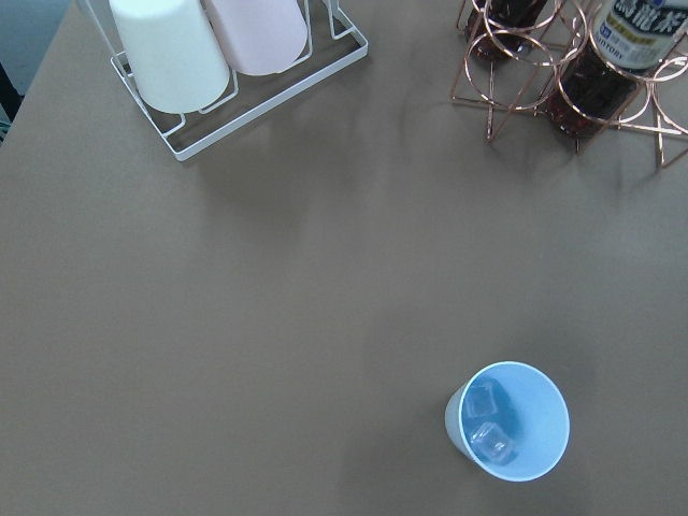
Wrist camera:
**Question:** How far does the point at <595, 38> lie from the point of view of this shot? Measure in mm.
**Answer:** 400 mm.

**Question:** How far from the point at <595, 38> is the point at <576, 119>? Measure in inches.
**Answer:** 3.3 in.

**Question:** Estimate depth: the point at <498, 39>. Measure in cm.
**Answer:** 49.2 cm.

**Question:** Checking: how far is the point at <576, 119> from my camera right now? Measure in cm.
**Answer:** 46.8 cm.

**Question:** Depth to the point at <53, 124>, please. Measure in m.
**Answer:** 0.484 m.

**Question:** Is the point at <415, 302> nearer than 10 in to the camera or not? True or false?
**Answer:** False.

